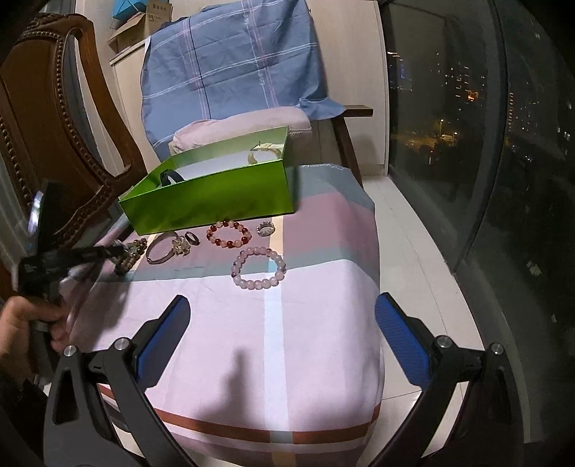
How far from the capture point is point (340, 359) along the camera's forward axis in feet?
0.445

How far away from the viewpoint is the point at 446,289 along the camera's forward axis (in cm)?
58.8

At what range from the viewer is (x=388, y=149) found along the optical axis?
1.126 metres

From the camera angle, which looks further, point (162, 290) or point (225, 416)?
point (162, 290)

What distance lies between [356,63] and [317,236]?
3.599ft

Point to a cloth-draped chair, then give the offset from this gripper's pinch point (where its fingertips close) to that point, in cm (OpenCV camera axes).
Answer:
(230, 65), offset (-26.5, -86.3, 70.3)

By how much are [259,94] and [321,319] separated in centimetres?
107.8

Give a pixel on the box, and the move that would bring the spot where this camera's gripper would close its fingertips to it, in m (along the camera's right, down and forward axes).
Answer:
[216,205], offset (-0.091, -0.074, 0.153)

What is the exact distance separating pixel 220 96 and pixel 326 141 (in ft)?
2.018

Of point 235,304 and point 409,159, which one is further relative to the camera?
point 409,159

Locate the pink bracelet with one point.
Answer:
[259,268]

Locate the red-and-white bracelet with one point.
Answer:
(230, 234)

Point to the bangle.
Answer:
(162, 248)

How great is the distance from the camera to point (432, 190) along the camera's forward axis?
778 millimetres

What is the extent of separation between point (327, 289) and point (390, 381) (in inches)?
18.13

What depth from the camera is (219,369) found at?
143 mm

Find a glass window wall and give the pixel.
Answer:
(467, 126)

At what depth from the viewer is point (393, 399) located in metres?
0.376

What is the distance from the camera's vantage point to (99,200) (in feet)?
0.963

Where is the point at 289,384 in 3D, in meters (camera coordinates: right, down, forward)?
(0.004, 0.105, 0.128)

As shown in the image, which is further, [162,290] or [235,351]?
[162,290]

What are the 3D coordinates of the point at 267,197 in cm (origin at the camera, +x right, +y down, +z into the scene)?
(-2.1, -4.4, 27.2)

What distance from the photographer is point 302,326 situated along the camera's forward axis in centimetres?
16.3
